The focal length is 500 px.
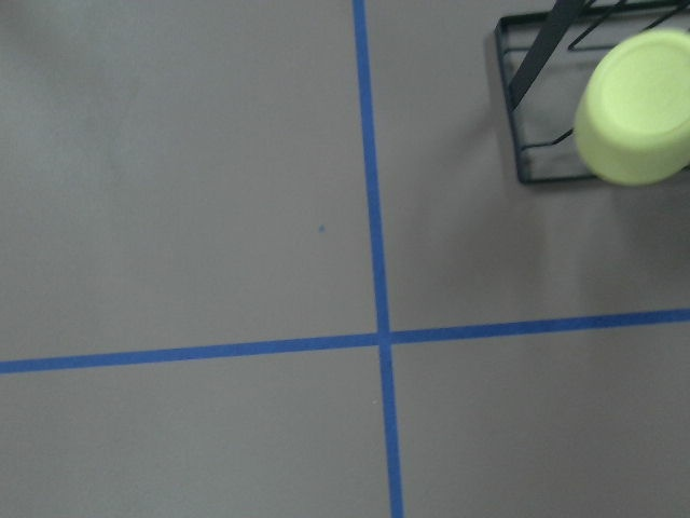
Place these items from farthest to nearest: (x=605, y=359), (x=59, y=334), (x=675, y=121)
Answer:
(x=59, y=334)
(x=605, y=359)
(x=675, y=121)

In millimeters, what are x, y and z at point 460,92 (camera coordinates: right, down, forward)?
(94, -137, 407)

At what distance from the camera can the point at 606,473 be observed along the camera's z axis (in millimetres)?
385

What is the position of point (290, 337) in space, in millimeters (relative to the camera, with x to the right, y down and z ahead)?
(-44, 62, 406)

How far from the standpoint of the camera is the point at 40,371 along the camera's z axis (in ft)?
1.37

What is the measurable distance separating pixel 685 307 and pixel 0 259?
56.1 cm

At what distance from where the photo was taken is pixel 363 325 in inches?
15.85

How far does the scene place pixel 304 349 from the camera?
404 millimetres

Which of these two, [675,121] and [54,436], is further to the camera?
[54,436]

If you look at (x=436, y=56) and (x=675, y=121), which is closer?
(x=675, y=121)

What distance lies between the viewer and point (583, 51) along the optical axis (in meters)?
0.40

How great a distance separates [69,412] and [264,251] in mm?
210

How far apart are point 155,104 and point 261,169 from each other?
108mm

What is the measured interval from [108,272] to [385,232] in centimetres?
23.3

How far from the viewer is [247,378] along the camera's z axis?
406 millimetres

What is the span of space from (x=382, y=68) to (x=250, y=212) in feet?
0.53

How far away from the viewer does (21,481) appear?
1.353 feet

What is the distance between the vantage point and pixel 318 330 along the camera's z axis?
405mm

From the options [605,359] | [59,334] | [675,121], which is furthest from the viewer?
[59,334]

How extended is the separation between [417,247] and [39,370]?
33.1 centimetres

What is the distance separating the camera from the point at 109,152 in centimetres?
42.5

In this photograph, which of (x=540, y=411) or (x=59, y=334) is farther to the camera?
(x=59, y=334)

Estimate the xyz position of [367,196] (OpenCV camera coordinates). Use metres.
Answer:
(0.018, -0.052, 0.409)
